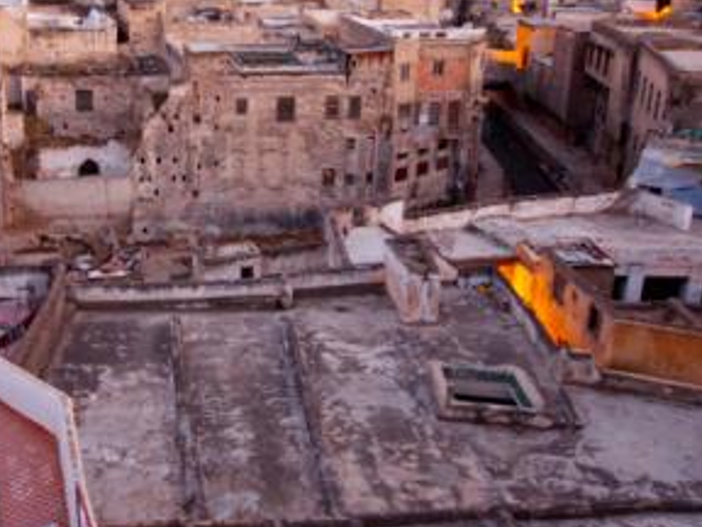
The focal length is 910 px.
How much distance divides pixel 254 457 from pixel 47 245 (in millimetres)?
15747

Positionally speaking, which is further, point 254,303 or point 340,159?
point 340,159

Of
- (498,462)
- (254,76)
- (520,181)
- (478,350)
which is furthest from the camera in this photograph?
(520,181)

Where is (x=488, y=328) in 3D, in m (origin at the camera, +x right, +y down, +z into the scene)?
(2.55, 1.17, 18.54)

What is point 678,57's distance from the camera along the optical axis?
30.6 metres

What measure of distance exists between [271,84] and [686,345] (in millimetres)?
15194

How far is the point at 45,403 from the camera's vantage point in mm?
12025

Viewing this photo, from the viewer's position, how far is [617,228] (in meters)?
24.0

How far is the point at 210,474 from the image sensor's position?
45.4 ft

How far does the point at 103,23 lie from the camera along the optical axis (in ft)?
102

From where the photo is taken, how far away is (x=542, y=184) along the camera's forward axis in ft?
119

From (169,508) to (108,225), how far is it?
17154 millimetres

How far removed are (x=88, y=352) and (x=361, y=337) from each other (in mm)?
5143

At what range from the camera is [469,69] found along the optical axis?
104 ft

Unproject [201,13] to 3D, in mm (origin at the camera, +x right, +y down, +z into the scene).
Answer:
(-5582, -9320, 32758)

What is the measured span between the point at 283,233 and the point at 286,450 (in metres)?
16.9

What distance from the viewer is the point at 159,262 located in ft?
90.1

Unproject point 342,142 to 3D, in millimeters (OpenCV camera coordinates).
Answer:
(-349, -4059, 30393)

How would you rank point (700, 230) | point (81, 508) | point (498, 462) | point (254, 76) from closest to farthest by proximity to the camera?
point (81, 508), point (498, 462), point (700, 230), point (254, 76)

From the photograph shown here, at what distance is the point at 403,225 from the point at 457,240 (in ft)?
4.36

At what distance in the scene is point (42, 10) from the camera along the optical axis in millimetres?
33685

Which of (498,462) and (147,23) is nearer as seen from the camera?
(498,462)

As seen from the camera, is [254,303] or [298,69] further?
[298,69]
